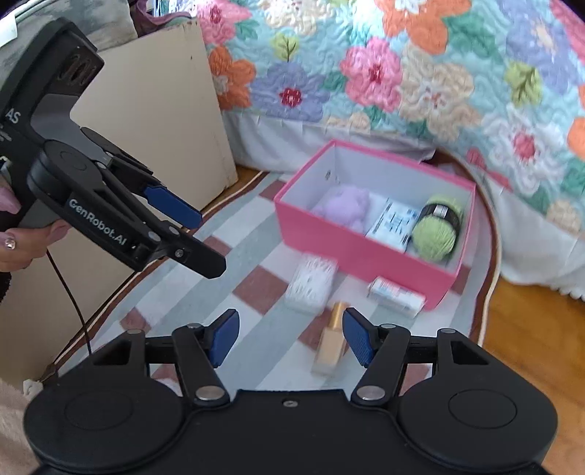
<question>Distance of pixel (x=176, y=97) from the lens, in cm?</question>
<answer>39.4 centimetres</answer>
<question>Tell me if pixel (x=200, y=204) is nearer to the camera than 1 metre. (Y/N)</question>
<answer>Y</answer>
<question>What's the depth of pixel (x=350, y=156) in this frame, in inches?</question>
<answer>19.7 inches</answer>
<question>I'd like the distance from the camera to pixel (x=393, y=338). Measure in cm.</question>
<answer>8.6 centimetres</answer>
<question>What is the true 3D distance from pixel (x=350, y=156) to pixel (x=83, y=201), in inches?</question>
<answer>19.1 inches</answer>
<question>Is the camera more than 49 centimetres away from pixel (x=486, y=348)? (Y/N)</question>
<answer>N</answer>
